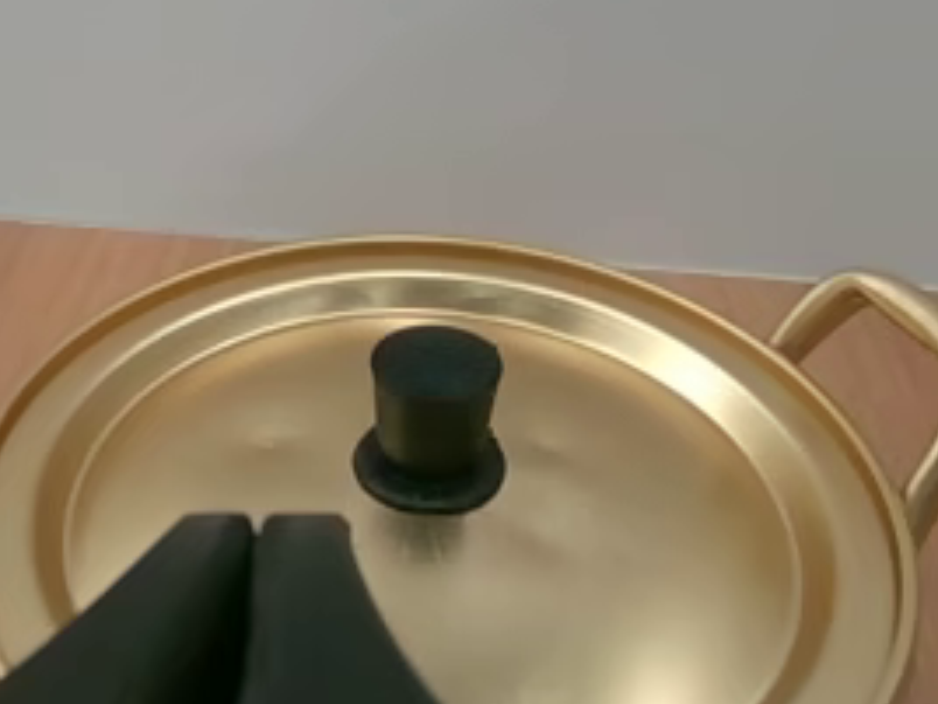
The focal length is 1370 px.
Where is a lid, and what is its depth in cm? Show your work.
Pixel: (638, 551)
Edge pixels: (31, 385), (907, 655)
Apparent size = sqrt((907 - 31)**2 + (655 - 385)**2) = 917 px
True size ~ 15.6 cm
Distance from the camera = focal length * true size / apparent size = 1370 * 15.6 / 917 = 23.3 cm
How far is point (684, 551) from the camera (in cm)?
21.7
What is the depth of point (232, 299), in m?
0.276
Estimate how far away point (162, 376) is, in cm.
26.1
